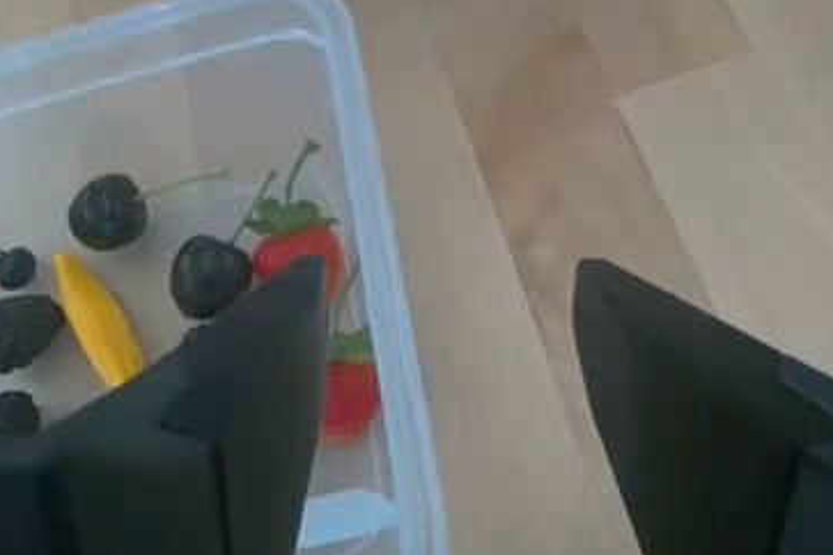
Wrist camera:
How far apart are the jaw tips and the strawberry at (352, 386)?
A. 96 millimetres
B. 47 millimetres
A.
